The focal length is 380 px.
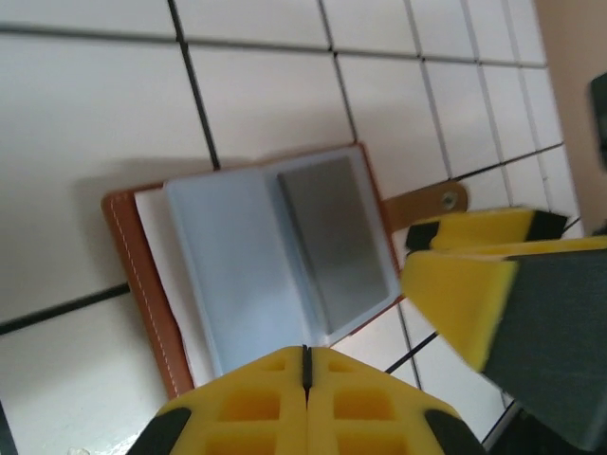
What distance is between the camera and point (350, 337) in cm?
21.4

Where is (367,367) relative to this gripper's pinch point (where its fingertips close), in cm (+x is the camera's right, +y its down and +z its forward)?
(1.3, -0.5, -1.5)

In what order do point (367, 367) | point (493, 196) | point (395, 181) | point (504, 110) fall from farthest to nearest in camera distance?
point (504, 110)
point (493, 196)
point (395, 181)
point (367, 367)

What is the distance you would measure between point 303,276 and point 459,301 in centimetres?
8.5

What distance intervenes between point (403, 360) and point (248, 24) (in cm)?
21.8

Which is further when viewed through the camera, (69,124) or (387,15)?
(387,15)

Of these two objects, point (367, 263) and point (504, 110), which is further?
point (504, 110)

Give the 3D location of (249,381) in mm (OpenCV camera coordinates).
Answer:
(-10, 29, 73)

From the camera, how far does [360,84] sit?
245 millimetres

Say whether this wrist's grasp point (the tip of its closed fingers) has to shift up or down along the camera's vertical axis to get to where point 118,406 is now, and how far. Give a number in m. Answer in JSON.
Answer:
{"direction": "down", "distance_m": 0.032}

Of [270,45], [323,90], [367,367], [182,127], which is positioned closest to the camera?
[367,367]

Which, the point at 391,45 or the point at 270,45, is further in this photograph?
the point at 391,45

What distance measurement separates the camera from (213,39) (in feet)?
0.594

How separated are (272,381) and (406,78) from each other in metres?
0.263

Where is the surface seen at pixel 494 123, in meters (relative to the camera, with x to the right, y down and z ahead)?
(0.187, -0.103, 0.362)

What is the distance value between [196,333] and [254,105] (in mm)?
115

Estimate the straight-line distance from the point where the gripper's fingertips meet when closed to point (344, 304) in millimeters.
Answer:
107

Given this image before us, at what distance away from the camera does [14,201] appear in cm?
12.7

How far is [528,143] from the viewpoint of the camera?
410 millimetres

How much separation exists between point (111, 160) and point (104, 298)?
53 mm

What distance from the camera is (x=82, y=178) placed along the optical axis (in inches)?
5.51

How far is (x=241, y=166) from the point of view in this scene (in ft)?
0.600

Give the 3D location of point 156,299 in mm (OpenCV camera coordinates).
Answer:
(-53, 25, 136)

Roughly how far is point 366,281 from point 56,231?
149mm

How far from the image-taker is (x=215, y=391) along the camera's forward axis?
0.069 m

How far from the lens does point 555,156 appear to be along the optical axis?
1.495 ft

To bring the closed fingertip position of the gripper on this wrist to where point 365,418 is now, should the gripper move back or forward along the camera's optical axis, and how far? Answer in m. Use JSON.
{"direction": "back", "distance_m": 0.022}
